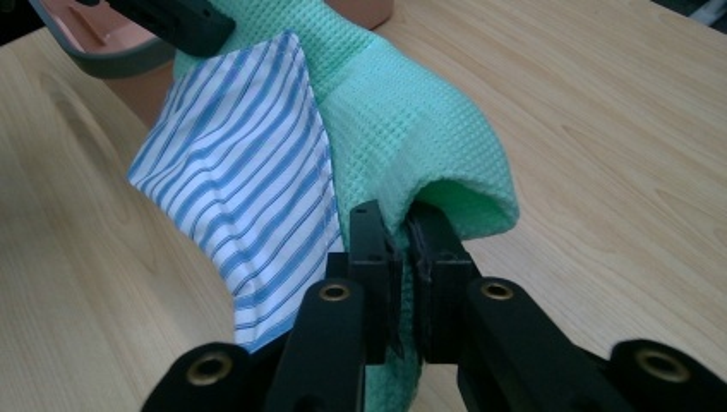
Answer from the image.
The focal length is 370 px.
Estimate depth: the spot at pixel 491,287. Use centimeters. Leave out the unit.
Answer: 7.0
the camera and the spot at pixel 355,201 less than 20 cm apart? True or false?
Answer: True.
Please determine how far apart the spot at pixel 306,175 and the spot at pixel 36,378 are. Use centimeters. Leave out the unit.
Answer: 23.1
